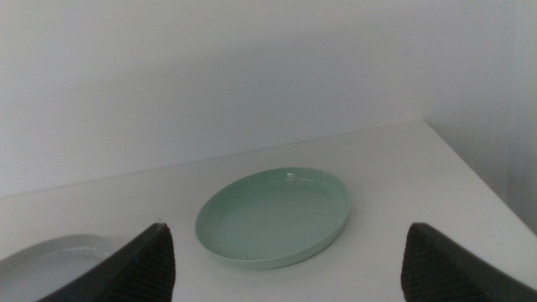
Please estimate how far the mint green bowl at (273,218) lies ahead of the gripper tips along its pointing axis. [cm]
29.7
